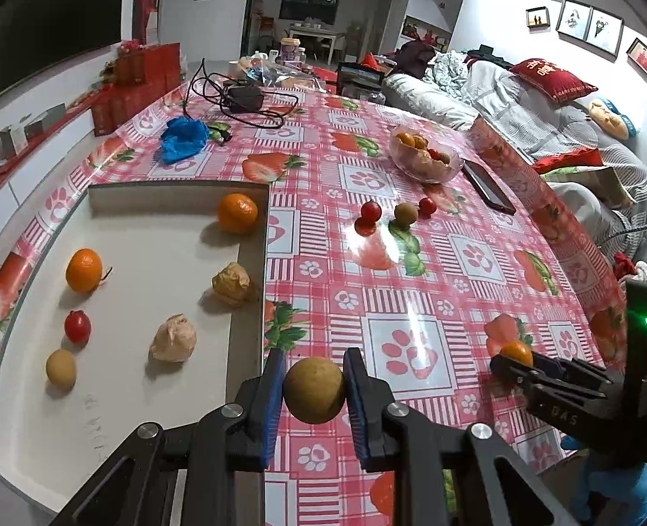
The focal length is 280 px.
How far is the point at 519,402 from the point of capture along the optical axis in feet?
0.600

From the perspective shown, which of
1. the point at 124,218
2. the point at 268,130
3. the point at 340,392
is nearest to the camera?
the point at 340,392

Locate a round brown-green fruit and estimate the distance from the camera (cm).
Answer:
(314, 389), 9.1 cm

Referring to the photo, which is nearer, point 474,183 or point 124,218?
point 124,218

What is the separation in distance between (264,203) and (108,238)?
16.1cm

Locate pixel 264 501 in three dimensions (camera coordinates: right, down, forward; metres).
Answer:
(-0.032, 0.131, 0.111)

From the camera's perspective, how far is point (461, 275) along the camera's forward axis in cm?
27.3

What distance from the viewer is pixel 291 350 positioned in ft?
0.609

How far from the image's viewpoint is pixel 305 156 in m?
0.373

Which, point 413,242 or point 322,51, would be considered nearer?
point 413,242

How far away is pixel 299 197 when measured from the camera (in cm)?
30.3

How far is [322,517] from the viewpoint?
0.369 ft

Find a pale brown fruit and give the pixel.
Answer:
[61, 369]

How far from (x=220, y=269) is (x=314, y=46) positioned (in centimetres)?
556.8

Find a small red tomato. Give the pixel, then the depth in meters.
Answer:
[78,325], 0.136 meters

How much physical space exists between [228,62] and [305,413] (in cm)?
483.4

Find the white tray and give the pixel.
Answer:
[137,295]

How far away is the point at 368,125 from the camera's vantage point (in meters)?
0.524

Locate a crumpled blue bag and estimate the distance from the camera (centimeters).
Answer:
[184, 138], 34.6 centimeters

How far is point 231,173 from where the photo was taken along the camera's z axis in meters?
0.317

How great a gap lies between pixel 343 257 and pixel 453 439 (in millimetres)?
202

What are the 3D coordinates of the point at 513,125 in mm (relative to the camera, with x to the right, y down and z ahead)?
(1301, -971, 1438)
